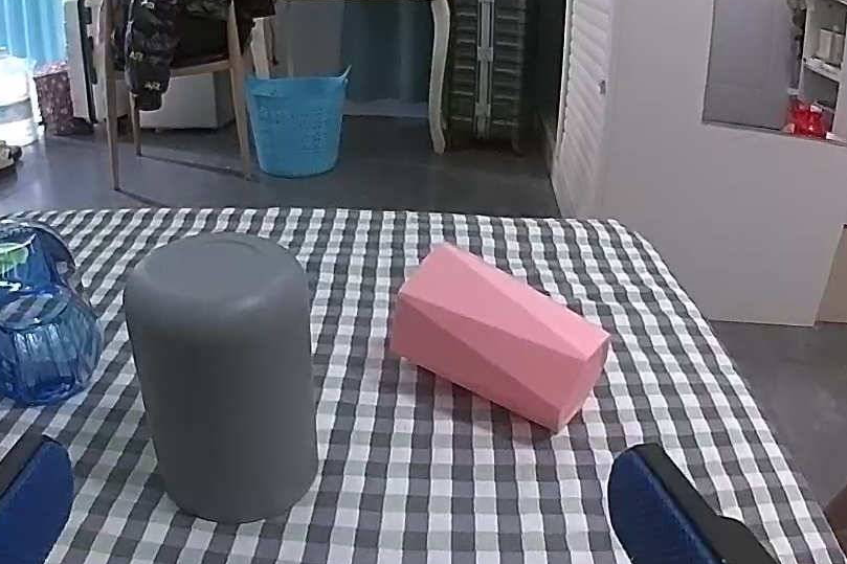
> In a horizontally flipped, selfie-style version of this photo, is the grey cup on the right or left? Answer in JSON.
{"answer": "right"}
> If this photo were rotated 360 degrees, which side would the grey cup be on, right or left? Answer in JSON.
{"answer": "left"}
